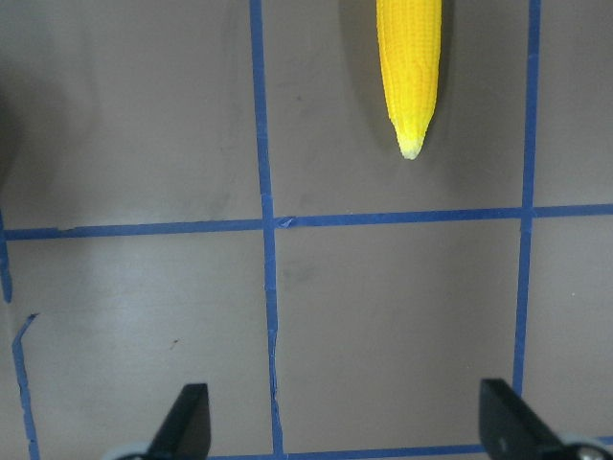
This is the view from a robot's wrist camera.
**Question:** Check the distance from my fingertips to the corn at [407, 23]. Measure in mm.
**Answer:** 284 mm

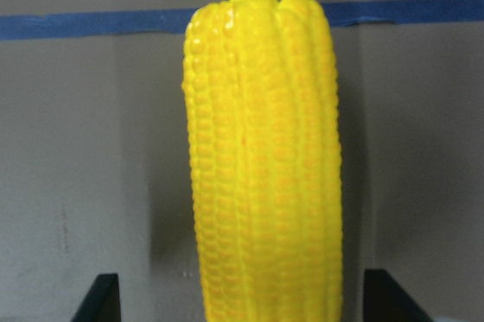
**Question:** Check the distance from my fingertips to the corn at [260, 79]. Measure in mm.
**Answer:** 88 mm

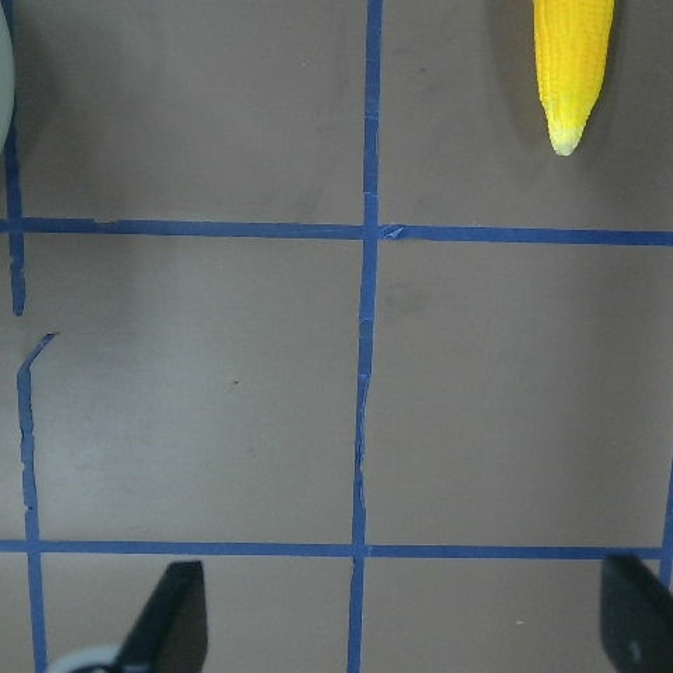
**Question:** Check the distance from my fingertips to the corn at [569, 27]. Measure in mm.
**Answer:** 359 mm

